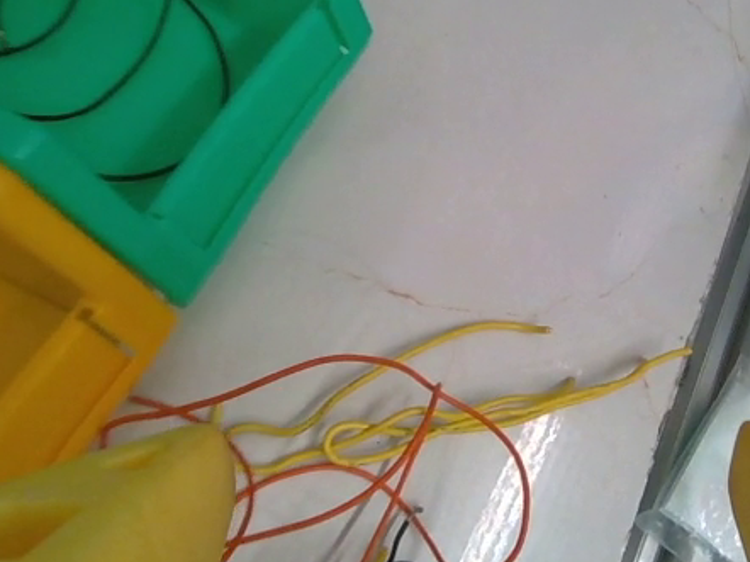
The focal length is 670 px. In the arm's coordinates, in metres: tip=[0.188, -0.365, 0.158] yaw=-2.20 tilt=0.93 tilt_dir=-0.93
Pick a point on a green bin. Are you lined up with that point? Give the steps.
Green bin: pixel (250, 194)
Going straight down, the gripper lands at: (320, 487)
Error right in the image ≈ -0.034 m
Error up in the image ≈ 0.081 m
Image right, in the arm's axes = (cos(yaw), sin(yaw)) = (cos(-2.20), sin(-2.20)) = (-0.589, -0.808)
Image up, in the arm's axes = (-sin(yaw), cos(yaw)) = (0.808, -0.589)
Move = error right × image right + error up × image up = -0.034 × (-0.589, -0.808) + 0.081 × (0.808, -0.589) = (0.085, -0.020) m
Target = tip + move = (0.188, -0.365) + (0.085, -0.020) = (0.273, -0.385) m
Distance to move = √(0.085² + (-0.020)²) = 0.087 m
Lined up (within 0.02 m)? 0.087 ≥ 0.02, so no
